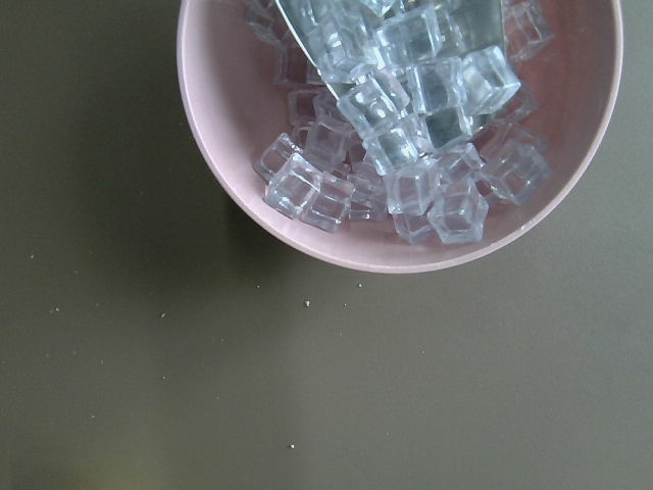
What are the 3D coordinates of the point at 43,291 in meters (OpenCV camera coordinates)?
(-0.196, 0.033, 0.325)

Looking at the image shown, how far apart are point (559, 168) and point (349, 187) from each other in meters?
0.10

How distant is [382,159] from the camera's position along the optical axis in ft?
0.77

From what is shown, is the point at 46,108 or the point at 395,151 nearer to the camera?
the point at 395,151

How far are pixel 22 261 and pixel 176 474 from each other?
18.2 cm

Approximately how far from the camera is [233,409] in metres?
0.33

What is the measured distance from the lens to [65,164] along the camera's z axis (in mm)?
319

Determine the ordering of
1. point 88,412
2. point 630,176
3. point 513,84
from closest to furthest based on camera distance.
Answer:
1. point 513,84
2. point 630,176
3. point 88,412

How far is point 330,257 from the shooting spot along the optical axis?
0.22 meters

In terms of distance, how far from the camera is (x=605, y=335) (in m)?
0.32

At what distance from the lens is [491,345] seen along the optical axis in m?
0.32

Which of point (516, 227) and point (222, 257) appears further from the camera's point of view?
point (222, 257)

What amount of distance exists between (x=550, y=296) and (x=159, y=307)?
26.5cm

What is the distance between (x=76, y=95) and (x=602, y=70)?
313 mm

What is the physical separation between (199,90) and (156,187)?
113 millimetres

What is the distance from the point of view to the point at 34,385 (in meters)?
0.33

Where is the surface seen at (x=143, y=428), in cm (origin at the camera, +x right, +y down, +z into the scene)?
(-12.9, 13.0, 33.0)

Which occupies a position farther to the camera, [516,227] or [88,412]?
[88,412]

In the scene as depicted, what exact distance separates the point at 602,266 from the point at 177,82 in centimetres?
30.9

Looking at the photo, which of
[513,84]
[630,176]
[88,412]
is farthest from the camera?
[88,412]

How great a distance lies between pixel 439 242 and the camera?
0.795ft

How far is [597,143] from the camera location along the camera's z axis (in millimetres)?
214

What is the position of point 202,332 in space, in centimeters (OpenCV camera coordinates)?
(-8.6, 6.1, 32.5)
